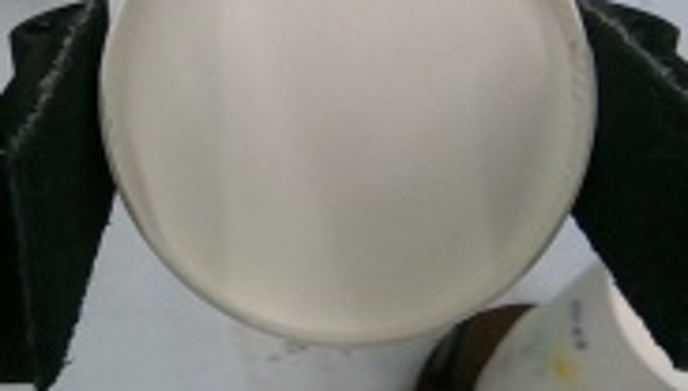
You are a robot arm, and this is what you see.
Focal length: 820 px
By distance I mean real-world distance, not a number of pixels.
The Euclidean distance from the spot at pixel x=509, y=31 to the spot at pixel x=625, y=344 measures 13.5 cm.
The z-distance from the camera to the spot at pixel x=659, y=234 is 8.9 cm.
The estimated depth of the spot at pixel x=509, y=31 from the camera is 9.6 cm.
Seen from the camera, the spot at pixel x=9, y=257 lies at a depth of 7.6 cm.
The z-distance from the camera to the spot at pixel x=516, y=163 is 9.8 cm.
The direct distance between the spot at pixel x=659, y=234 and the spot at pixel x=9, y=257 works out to 6.6 cm.
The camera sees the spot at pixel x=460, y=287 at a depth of 9.9 cm.
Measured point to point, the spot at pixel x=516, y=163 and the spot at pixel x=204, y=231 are 3.8 cm apart.
